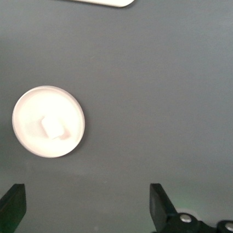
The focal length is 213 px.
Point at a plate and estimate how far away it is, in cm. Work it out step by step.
Pixel: (30, 116)
Opposite edges: (12, 121), (84, 121)
Size in the image = 84 − 12 = 72 px
Physical size ≈ 20.2 cm
Depth = focal length × physical size / size in the image = 213 × 20.2 / 72 = 59.8 cm
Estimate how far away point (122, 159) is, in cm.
60.8
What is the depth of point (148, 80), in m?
0.55
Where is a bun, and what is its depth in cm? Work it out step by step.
Pixel: (53, 128)
Opposite edges: (46, 115), (59, 137)
Size in the image = √((59 − 46)² + (137 − 115)²) = 26 px
Physical size ≈ 7.0 cm
Depth = focal length × physical size / size in the image = 213 × 7.0 / 26 = 57.3 cm
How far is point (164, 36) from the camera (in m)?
0.52
